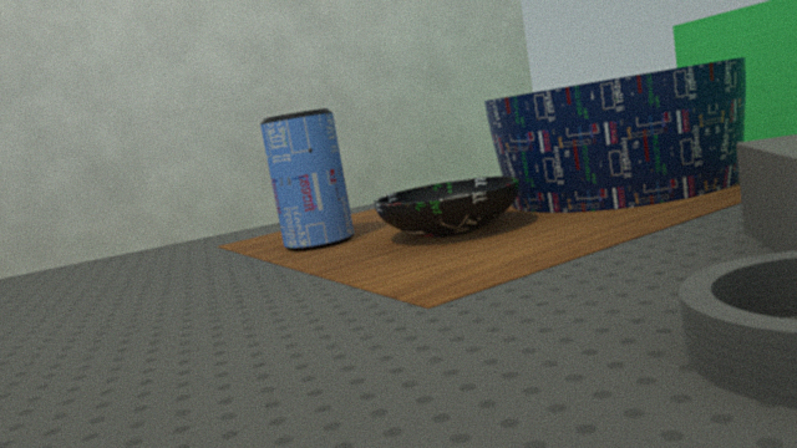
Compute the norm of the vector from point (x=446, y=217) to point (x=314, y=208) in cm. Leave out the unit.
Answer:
13.3
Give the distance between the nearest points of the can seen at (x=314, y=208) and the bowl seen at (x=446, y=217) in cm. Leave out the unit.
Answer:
3.5
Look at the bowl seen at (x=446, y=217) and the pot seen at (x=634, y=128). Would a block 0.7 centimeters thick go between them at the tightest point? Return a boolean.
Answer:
True
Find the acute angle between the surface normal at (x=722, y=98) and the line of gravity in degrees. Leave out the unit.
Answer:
85
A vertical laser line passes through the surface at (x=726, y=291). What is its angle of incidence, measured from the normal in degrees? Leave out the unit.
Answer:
90
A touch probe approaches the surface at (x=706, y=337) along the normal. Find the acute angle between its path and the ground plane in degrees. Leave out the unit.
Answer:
0
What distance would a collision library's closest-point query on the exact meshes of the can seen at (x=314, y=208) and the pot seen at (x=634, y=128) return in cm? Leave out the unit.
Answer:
14.3
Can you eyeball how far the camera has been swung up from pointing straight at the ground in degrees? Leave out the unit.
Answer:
81
